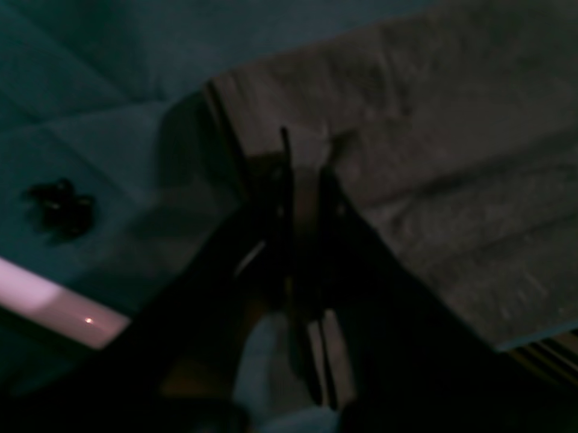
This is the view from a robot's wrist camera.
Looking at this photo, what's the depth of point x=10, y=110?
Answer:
Approximately 14.1 cm.
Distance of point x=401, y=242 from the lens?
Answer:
Somewhere near 16.2 cm.
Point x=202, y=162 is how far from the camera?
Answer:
15.1 cm.
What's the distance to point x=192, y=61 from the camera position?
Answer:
About 14.3 cm from the camera.
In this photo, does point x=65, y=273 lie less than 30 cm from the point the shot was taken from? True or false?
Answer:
true
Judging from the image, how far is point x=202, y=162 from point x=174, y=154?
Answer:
They're about 1.3 cm apart.
